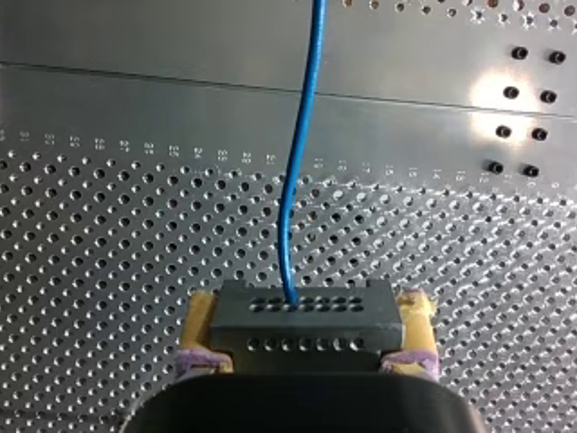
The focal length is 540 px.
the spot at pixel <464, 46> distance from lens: 42.4 centimeters
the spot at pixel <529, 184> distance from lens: 45.4 centimeters
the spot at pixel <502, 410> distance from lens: 51.8 centimeters
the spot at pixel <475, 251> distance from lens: 47.1 centimeters
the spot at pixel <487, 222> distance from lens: 46.4 centimeters
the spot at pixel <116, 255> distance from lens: 47.7 centimeters
